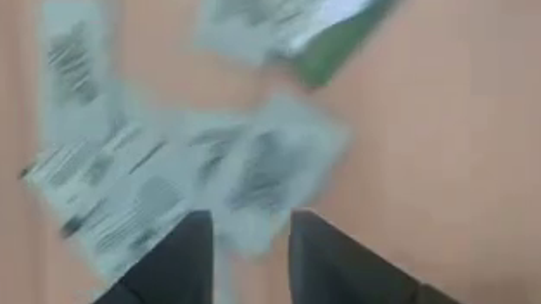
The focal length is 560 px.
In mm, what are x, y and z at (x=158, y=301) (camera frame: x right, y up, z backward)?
(-15, -19, -72)

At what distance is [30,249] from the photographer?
23.0cm

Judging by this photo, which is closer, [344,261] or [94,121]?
[344,261]

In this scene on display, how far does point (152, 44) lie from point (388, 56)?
92mm

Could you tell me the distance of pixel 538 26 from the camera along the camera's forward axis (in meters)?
0.22

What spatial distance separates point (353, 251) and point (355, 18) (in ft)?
0.48

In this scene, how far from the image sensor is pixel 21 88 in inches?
9.10

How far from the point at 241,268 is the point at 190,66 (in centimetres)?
8.3

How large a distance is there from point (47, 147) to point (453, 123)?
0.16 m

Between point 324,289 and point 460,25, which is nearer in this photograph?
point 324,289

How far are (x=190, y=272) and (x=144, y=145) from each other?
15.3 cm

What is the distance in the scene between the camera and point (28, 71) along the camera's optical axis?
0.759ft

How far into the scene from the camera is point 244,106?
0.744 ft

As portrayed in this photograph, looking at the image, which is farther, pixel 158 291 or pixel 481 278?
pixel 481 278

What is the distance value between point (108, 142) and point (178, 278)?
6.34 inches

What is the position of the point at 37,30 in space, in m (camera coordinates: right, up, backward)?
(-0.099, 0.052, -0.231)

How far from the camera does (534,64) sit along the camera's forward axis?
0.22 m

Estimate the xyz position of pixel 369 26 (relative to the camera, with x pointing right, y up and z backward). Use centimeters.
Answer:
(3.7, 4.8, -22.5)

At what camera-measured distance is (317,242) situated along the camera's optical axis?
9.8cm

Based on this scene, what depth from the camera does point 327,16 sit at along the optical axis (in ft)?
0.74

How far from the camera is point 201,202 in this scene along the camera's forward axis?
22.7 centimetres
